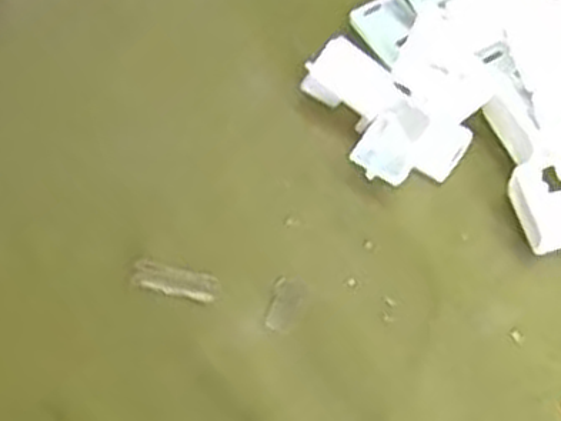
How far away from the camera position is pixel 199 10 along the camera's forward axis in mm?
357

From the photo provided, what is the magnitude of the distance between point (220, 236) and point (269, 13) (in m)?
0.083

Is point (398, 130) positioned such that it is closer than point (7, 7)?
Yes

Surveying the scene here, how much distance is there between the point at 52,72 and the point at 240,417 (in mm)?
127

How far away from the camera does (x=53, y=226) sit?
0.322 metres

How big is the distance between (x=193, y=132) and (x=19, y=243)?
6.4cm

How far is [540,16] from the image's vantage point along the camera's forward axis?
342 mm

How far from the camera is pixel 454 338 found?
307 millimetres

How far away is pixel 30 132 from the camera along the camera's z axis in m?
0.335

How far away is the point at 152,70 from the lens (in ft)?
1.140

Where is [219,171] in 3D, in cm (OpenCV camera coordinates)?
(-1.9, -1.2, 33.3)

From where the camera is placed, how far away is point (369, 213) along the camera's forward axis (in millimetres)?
325

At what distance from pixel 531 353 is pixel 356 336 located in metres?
0.052

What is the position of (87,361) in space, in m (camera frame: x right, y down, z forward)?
(-0.055, 0.044, 0.303)

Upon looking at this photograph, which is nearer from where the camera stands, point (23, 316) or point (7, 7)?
point (23, 316)

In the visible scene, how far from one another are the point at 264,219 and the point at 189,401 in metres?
0.062

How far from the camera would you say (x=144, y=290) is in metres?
0.311

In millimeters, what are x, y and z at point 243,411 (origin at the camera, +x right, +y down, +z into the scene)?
(-11, 57, 298)

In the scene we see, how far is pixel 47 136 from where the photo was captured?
33.4 cm

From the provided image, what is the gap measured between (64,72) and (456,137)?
0.410ft
